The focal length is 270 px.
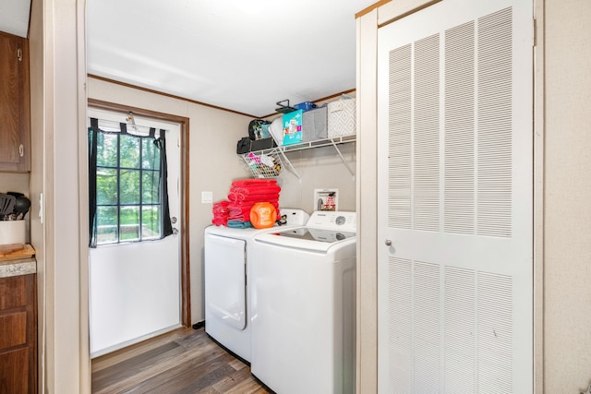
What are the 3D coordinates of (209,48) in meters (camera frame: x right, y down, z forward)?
(-0.53, -0.91, 1.68)

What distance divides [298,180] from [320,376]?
1711 millimetres

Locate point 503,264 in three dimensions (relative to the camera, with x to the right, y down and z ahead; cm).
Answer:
(74, 24, 97)

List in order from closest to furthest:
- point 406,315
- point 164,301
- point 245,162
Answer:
point 406,315, point 164,301, point 245,162

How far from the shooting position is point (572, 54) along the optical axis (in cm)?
85

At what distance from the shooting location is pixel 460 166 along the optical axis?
107 centimetres

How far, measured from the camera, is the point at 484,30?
100cm

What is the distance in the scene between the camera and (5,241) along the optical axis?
5.92 ft

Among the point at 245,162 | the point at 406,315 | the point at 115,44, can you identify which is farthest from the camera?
the point at 245,162

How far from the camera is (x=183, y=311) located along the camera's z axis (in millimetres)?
2666

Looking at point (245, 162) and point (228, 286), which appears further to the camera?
point (245, 162)

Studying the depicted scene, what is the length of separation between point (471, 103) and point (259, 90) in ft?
5.68

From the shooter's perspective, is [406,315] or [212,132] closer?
[406,315]

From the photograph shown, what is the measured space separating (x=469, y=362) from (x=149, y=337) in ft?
8.29

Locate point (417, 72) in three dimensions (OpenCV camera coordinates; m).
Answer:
(0.52, -0.53, 1.17)

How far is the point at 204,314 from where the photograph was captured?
2.76 metres

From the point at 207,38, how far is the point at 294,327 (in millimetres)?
1769

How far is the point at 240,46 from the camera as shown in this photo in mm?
1661

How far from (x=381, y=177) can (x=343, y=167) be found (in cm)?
110

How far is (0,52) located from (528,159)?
2751mm

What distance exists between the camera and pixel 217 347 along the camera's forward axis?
2.38 meters

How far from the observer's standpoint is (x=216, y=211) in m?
2.63

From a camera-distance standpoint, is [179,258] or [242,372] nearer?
[242,372]
